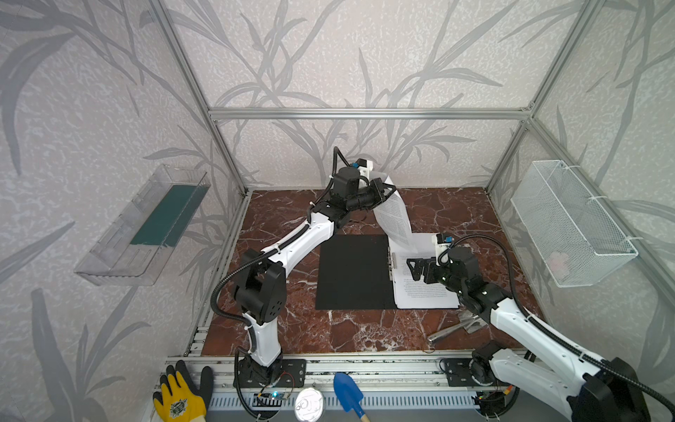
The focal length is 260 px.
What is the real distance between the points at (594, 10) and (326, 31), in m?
0.753
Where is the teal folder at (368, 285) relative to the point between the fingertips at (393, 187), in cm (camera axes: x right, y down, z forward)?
-7.2, 33.9, 12.1
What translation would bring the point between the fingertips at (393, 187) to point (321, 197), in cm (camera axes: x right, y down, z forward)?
-21.0, 3.7, -12.0
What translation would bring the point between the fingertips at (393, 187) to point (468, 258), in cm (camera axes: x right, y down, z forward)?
14.7, 18.7, -19.4
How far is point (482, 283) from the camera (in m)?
0.642
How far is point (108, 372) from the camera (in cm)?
60.2
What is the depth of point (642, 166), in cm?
61.9
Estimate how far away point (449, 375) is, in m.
0.749
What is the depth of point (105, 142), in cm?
58.9
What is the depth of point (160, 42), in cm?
75.1
